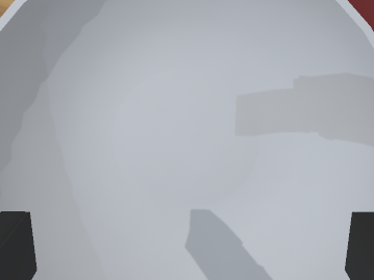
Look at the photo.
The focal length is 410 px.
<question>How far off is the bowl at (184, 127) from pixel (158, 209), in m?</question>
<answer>around 0.049 m</answer>
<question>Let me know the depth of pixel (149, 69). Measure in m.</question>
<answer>around 0.202 m</answer>
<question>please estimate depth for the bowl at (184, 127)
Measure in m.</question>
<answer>around 0.211 m</answer>
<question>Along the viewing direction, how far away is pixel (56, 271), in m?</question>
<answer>around 0.206 m</answer>
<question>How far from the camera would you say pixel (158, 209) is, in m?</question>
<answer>around 0.227 m</answer>
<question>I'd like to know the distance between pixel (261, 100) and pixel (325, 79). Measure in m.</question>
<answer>around 0.034 m</answer>
